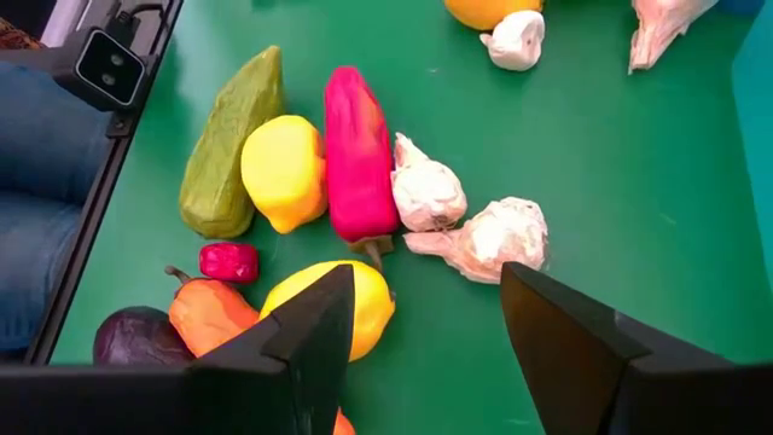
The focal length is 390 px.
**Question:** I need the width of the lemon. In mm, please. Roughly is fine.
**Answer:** 45 millimeters

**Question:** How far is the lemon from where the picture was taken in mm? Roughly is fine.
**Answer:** 210 millimeters

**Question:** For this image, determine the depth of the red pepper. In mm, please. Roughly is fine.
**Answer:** 212 millimeters

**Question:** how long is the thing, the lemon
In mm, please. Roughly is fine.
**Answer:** 67 millimeters

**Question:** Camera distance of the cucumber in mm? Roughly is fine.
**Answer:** 233 millimeters

